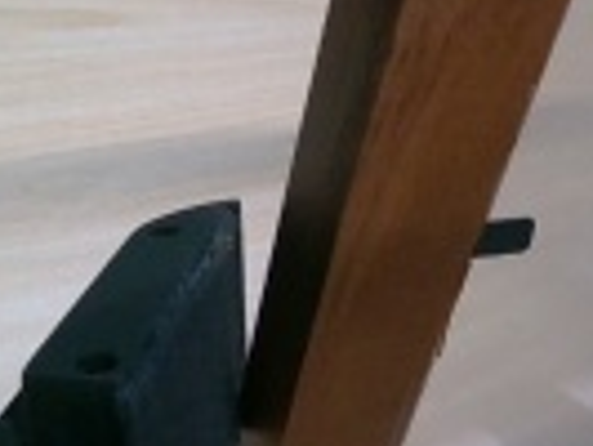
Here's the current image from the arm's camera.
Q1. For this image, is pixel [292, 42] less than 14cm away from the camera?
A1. no

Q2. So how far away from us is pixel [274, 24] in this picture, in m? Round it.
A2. 0.34m

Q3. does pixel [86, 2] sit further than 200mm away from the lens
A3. yes

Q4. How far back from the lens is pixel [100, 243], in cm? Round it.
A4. 26cm

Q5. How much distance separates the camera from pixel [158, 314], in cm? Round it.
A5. 8cm

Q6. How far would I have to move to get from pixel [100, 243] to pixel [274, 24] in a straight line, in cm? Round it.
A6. 12cm

